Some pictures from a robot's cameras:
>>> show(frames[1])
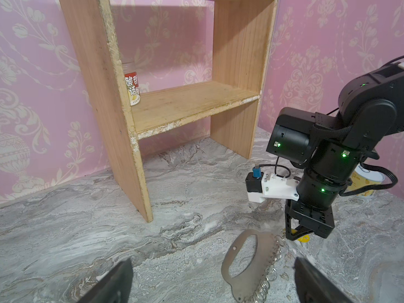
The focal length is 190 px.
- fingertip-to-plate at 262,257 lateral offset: Right 106mm.
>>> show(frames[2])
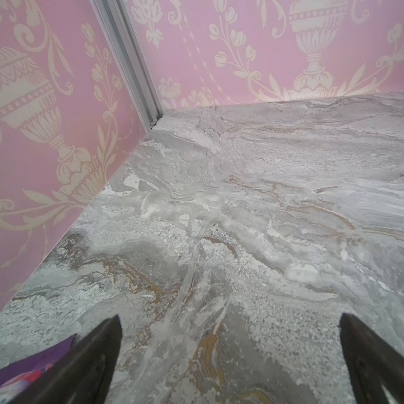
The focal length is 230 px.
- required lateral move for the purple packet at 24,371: Left.
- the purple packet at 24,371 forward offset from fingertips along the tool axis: 25mm.
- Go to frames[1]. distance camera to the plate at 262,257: 384mm.
